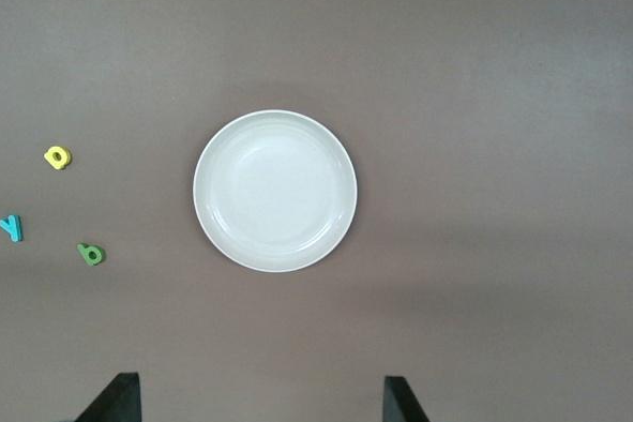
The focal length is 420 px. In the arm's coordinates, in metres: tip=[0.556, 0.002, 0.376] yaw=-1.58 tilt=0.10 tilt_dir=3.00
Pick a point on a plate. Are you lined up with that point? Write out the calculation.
Plate: at (274, 184)
Going straight down, the gripper lands at: (285, 216)
Gap right in the image: about -0.012 m
Gap up in the image: about 0.041 m
Image right, in the arm's axes = (cos(yaw), sin(yaw)) = (cos(-1.58), sin(-1.58)) = (-0.009, -1.000)
Image up, in the arm's axes = (-sin(yaw), cos(yaw)) = (1.000, -0.009)
Move = gap right * image right + gap up * image up = -0.012 * (-0.009, -1.000) + 0.041 * (1.000, -0.009) = (0.041, 0.012) m
New position = tip + move = (0.556, 0.002) + (0.041, 0.012) = (0.597, 0.014) m
Distance to move = sqrt(0.041^2 + 0.012^2) = 0.043 m
Lined up (within 0.02 m)? 0.043 >= 0.02, so no
